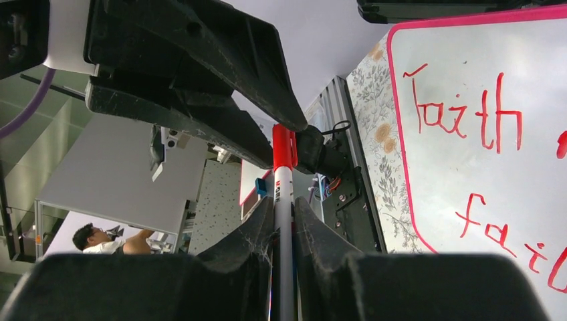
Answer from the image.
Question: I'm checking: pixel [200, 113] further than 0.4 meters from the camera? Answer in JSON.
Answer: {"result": false}

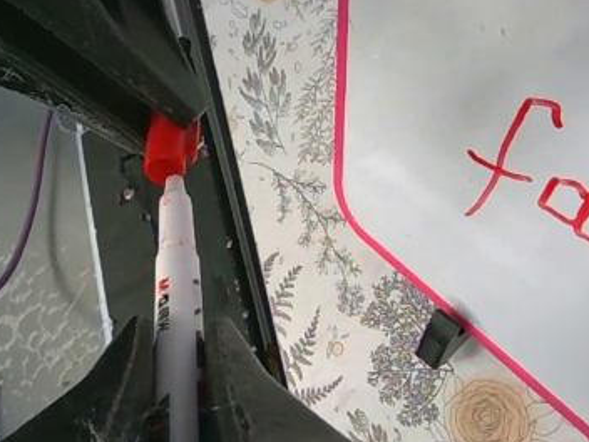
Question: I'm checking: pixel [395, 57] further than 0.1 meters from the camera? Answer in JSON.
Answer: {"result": true}

